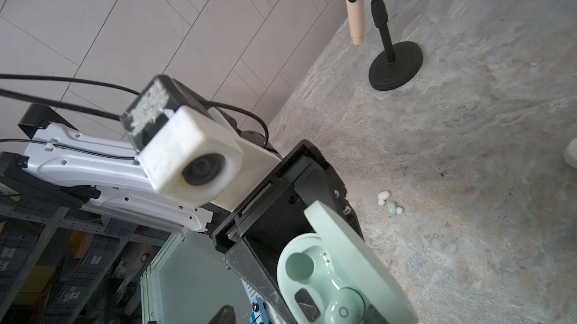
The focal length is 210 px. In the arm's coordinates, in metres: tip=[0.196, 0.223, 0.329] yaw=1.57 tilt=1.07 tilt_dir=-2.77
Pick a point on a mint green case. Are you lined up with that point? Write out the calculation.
Mint green case: at (334, 288)
Spot straight below the gripper: (317, 315)
Gap right in the image ≈ 0.010 m
Gap up in the image ≈ 0.011 m
Image right, in the arm's axes = (cos(yaw), sin(yaw)) = (cos(1.57), sin(1.57)) = (0.001, 1.000)
Image up, in the arm's axes = (-sin(yaw), cos(yaw)) = (-1.000, 0.001)
Move = gap right * image right + gap up * image up = 0.010 * (0.001, 1.000) + 0.011 * (-1.000, 0.001) = (-0.011, 0.010) m
Goal = tip + move = (0.196, 0.223) + (-0.011, 0.010) = (0.185, 0.233) m
Distance to move = sqrt((-0.011)^2 + 0.010^2) = 0.015 m
Lined up (within 0.02 m)? 0.015 < 0.02, so yes
